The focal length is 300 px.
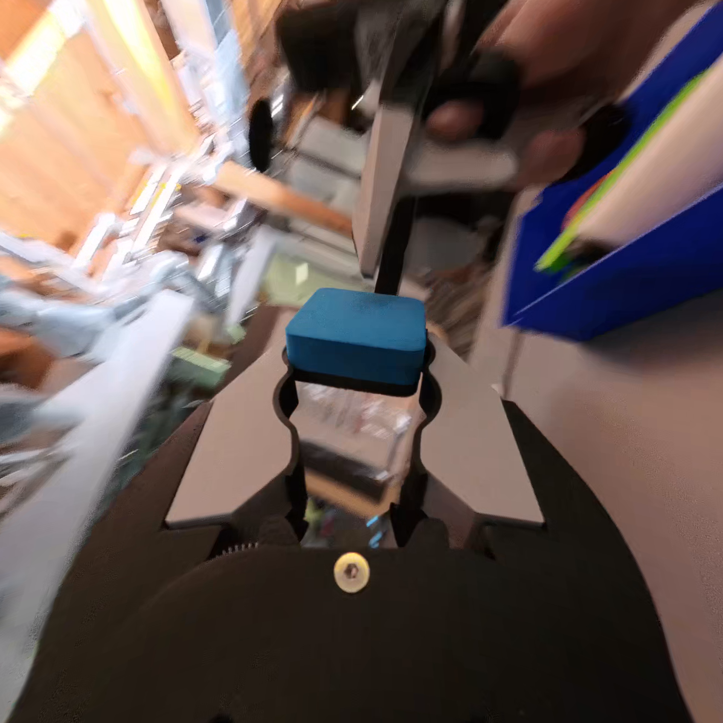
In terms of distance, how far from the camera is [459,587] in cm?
4.8

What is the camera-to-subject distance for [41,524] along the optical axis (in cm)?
235.1

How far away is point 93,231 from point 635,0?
320.3cm

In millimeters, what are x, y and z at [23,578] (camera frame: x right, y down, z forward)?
(-2554, 1638, 2293)

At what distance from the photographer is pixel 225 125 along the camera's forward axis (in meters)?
2.612

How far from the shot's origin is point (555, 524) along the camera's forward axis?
0.060 m

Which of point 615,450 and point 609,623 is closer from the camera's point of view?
point 609,623

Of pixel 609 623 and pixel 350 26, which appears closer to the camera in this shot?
pixel 609 623

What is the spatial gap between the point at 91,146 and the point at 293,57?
11.543 ft

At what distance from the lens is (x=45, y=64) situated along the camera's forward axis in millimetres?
1745

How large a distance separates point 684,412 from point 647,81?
1.059 feet

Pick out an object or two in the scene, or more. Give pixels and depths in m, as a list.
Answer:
- black backing [356,383]: 0.112 m
- blue bin [586,305]: 0.321 m

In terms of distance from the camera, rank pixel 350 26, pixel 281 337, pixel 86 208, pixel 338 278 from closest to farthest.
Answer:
pixel 350 26, pixel 281 337, pixel 86 208, pixel 338 278

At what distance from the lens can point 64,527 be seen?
236.8cm

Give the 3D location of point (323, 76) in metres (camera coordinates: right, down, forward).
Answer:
(-0.024, -0.178, 0.190)

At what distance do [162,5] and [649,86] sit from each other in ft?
13.006

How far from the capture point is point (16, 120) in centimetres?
195.9

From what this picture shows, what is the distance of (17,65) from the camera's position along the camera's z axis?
1629mm
